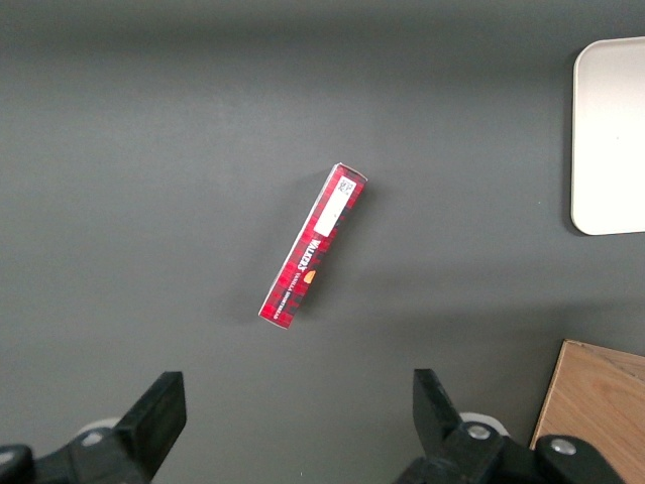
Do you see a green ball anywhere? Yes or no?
no

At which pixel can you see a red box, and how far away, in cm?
column 312, row 247, 48.1 centimetres

